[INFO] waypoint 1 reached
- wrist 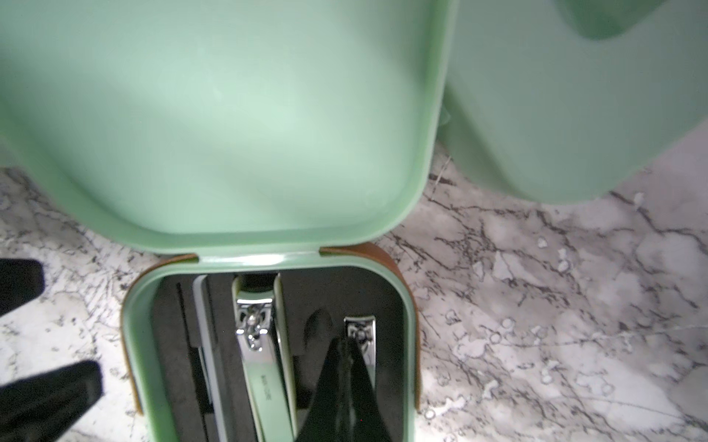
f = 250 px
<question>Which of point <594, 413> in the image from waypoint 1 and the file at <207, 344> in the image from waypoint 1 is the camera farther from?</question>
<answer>point <594, 413> in the image from waypoint 1</answer>
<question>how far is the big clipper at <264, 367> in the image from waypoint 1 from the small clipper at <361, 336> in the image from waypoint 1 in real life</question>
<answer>40 mm</answer>
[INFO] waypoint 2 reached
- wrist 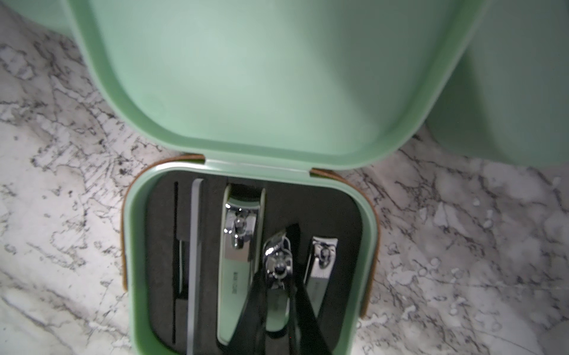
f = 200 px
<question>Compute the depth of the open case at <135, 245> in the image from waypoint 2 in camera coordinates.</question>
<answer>89 mm</answer>
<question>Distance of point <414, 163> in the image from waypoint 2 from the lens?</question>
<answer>100 mm</answer>
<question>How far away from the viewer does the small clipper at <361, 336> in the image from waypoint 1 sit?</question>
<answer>97 mm</answer>
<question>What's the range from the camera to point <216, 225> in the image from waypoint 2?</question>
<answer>90 mm</answer>
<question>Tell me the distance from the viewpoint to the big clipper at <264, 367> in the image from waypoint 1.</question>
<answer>96 mm</answer>
